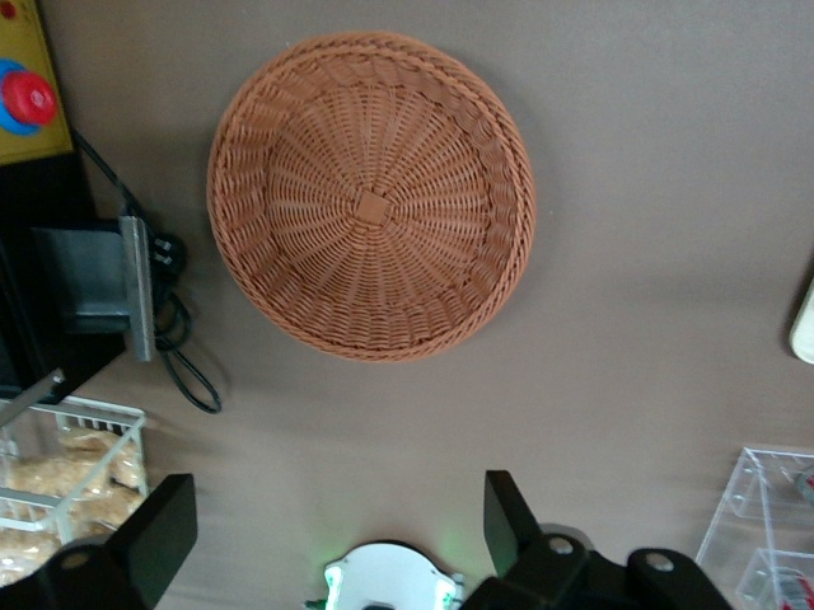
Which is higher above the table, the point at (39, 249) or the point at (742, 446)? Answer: The point at (39, 249).
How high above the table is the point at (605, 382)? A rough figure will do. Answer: 0.00 metres.
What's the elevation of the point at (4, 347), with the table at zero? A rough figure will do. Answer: 0.14 metres.
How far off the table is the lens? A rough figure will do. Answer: 0.48 metres.
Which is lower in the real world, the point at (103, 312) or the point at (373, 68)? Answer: The point at (373, 68).
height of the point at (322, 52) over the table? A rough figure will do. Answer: 0.05 metres.
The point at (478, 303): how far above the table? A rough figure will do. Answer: 0.05 metres.
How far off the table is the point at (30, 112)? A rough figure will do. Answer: 0.07 metres.
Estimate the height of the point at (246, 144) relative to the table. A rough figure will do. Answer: 0.04 metres.
